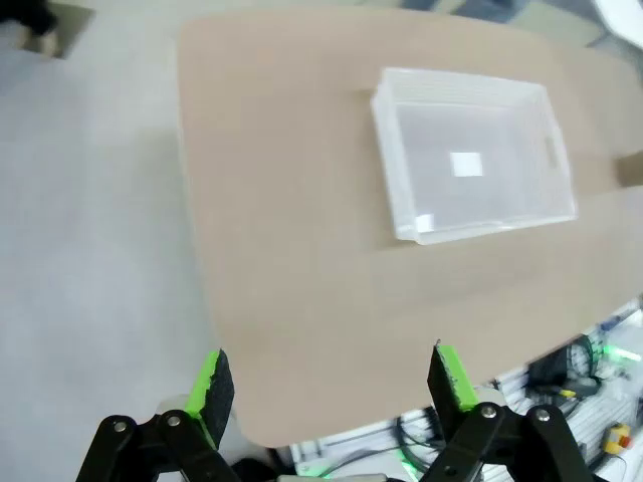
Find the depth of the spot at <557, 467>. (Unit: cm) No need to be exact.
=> Depth: 7 cm.
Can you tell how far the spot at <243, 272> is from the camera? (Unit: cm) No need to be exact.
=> About 42 cm.
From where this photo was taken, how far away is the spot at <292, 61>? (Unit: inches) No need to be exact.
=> I'd estimate 18 in.
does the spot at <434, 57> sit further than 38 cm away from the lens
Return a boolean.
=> true
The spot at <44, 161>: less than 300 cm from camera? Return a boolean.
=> true
